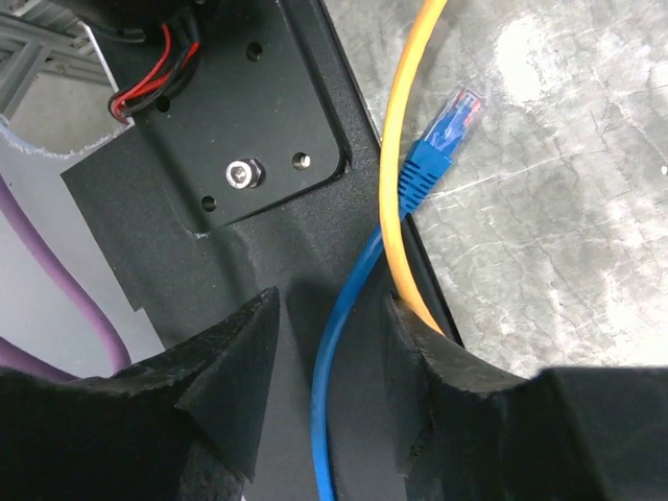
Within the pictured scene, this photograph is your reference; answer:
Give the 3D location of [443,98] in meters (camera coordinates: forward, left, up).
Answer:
(0.140, -0.034, 0.051)

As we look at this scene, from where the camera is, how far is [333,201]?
0.504 feet

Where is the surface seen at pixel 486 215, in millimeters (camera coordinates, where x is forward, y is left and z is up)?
(145, -51, 12)

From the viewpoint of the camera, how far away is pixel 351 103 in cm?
14.5

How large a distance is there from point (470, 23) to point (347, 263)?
0.092 m

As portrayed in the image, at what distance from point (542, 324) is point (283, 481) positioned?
13.2cm

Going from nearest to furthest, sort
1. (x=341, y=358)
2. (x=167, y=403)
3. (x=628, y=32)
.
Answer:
(x=167, y=403), (x=628, y=32), (x=341, y=358)

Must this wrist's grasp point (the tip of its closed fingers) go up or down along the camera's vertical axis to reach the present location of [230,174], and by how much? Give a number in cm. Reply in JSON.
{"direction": "up", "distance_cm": 4.5}

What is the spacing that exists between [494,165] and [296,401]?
123 mm

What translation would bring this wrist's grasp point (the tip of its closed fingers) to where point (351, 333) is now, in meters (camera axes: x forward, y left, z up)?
(0.015, -0.009, -0.015)

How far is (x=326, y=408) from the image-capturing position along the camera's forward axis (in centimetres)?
17.3

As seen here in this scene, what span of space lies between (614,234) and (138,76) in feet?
0.579

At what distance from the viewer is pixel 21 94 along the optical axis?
17.2 centimetres

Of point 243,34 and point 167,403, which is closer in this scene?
point 167,403

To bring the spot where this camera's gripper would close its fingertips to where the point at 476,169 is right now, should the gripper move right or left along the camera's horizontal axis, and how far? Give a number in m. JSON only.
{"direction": "right", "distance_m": 0.052}

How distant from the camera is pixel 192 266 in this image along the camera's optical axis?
0.170m

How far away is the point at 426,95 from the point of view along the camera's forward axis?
0.141 meters

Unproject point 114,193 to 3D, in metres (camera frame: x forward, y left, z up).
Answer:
(0.170, 0.095, 0.023)

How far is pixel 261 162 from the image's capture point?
0.488 ft

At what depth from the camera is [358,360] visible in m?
0.165

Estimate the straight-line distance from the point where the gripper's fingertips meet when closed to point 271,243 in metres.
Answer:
0.032

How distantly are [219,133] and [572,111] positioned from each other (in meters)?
0.121

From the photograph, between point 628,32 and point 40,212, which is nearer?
point 628,32

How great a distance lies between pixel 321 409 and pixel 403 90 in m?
0.126

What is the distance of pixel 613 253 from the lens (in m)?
0.139

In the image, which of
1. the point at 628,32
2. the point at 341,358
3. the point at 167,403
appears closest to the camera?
the point at 167,403
